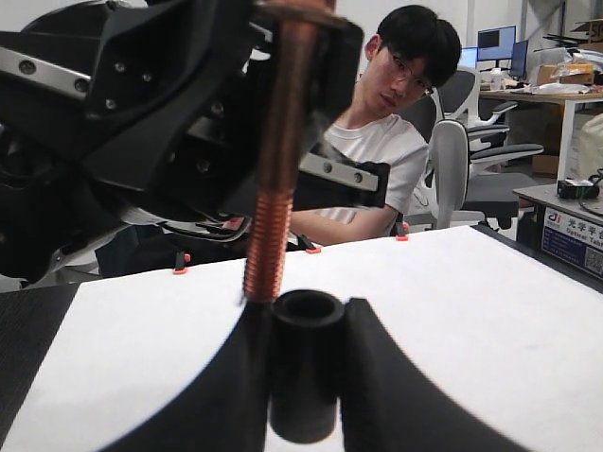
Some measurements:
The short black tube sleeve near (303,369) is at a depth of 104 millimetres.
Straight-line distance, the short black tube sleeve near (303,369) to point (451,310): 448 millimetres.
The picture puts point (165,384) at a depth of 421 millimetres.
